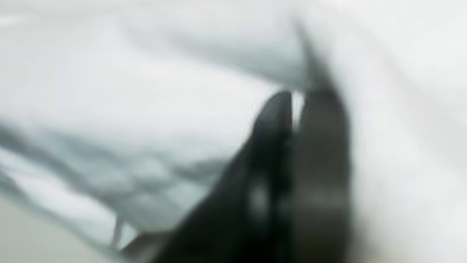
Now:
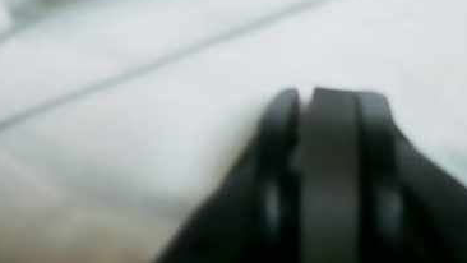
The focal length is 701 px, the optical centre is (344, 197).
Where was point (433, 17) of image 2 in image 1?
out of view
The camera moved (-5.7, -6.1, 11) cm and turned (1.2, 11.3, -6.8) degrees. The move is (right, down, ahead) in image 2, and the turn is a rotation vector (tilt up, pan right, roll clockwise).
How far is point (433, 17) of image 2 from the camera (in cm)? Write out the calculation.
Same point in image 1: out of view, so can't triangulate
Depth by eye ≈ 12.5 cm
